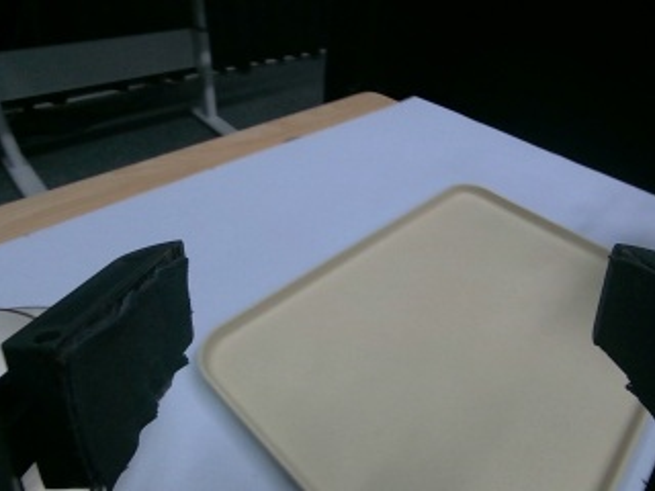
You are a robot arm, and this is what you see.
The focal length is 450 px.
(1) What's the camera's distance to the point at (502, 221)? Use inches.
Solution: 19.0
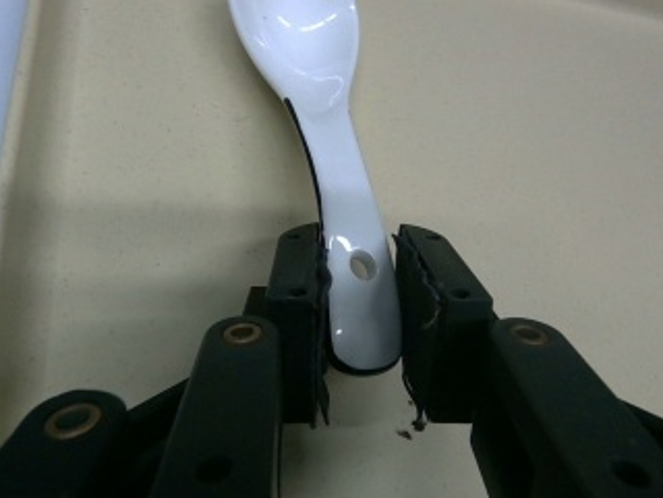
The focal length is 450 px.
(2) What's the camera's distance to the point at (454, 92)? Use inches.
Solution: 6.6
